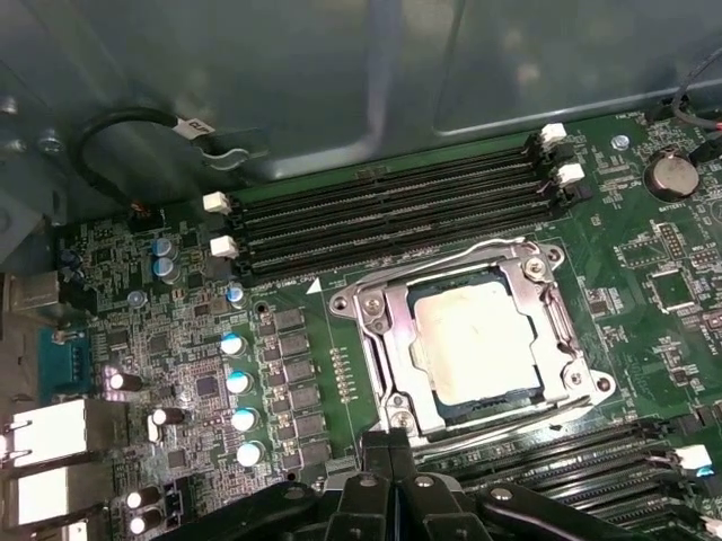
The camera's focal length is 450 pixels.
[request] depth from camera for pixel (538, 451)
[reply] 16.7 cm
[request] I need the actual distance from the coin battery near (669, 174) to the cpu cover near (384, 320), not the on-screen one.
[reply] 14.5 cm
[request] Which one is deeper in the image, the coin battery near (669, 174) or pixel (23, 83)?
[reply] the coin battery near (669, 174)
